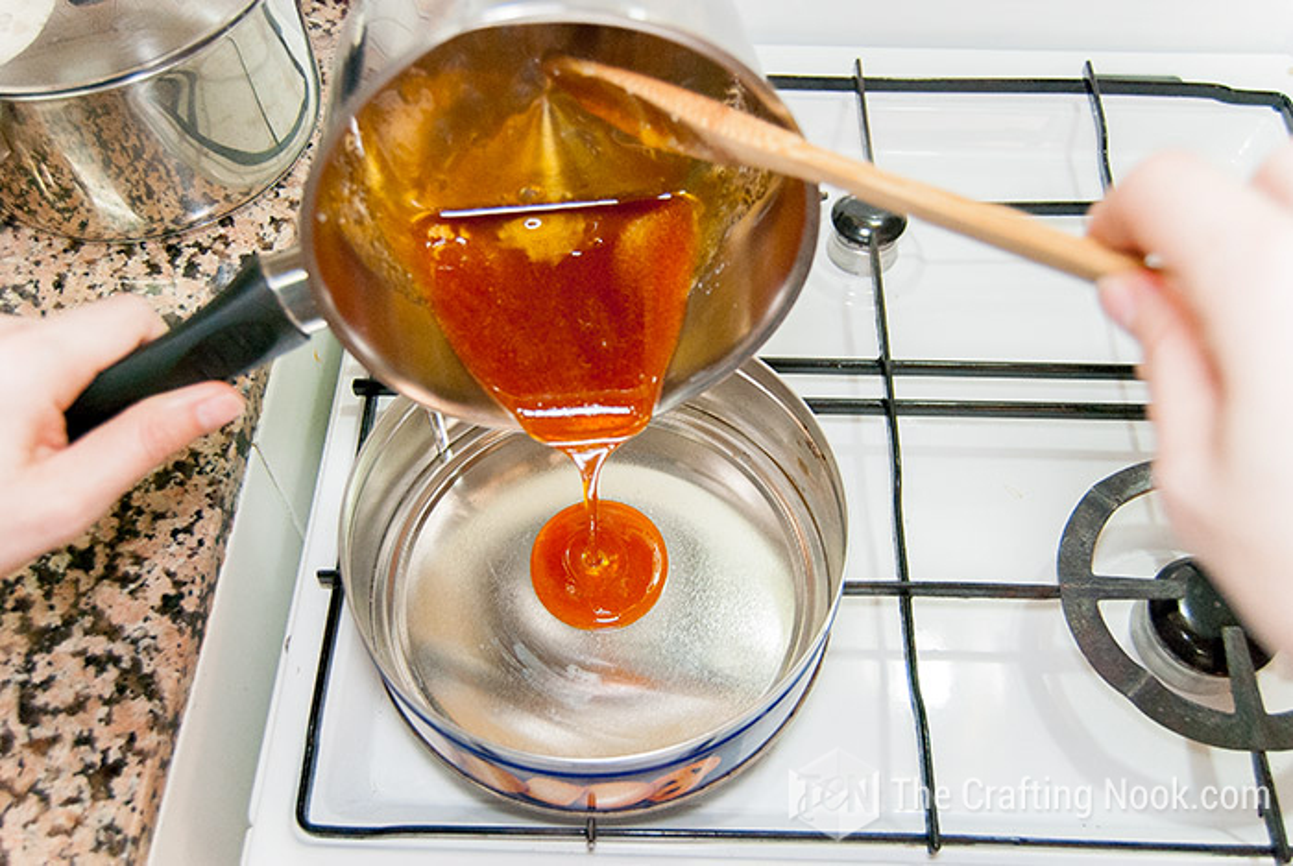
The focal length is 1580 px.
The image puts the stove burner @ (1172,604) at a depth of 648 mm.
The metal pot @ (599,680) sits 671 mm from the camera.
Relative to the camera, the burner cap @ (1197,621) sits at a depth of 640 mm.
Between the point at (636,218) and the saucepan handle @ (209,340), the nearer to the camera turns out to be the saucepan handle @ (209,340).
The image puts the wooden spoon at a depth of 521 mm.
